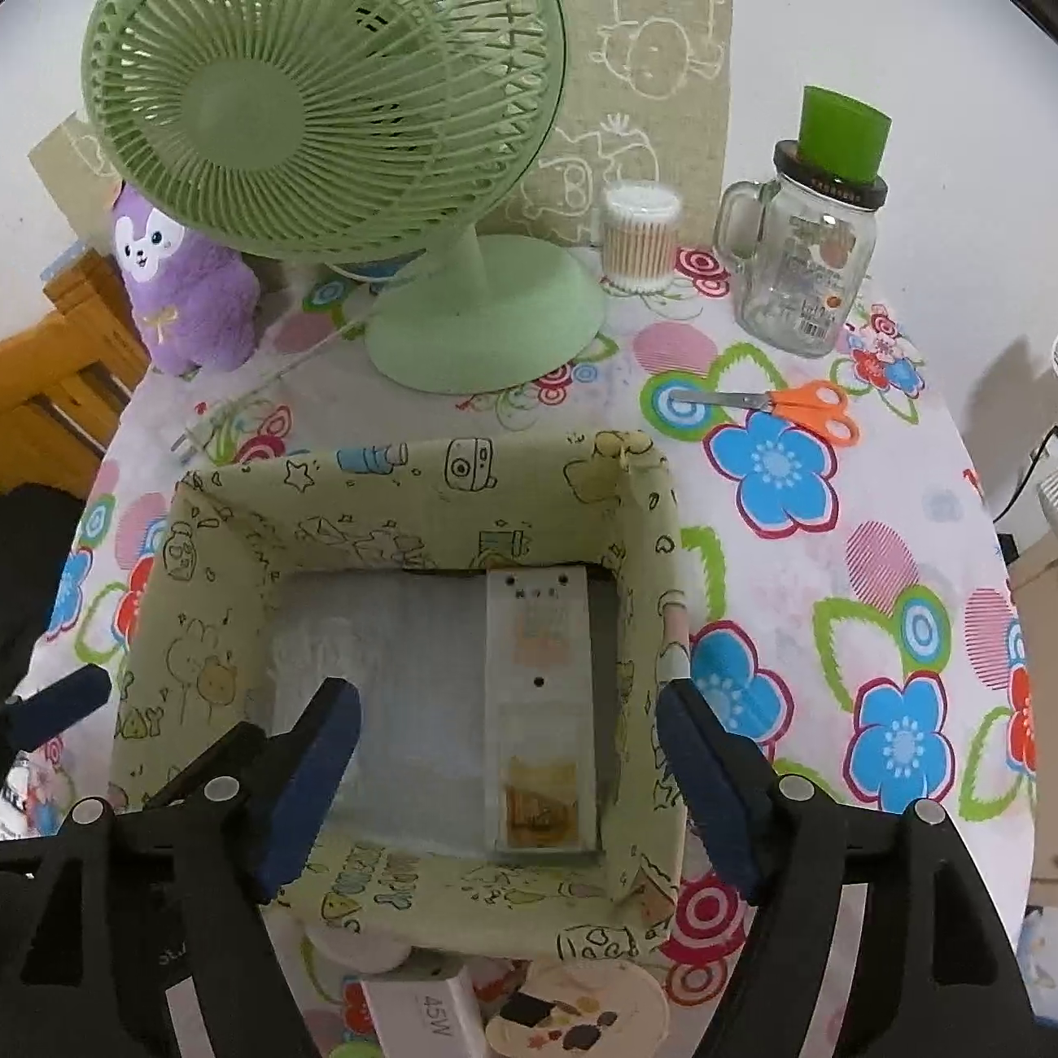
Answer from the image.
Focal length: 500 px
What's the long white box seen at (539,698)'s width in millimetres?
43 mm
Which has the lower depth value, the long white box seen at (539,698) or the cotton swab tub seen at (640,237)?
the long white box
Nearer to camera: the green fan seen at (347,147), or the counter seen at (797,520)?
the green fan
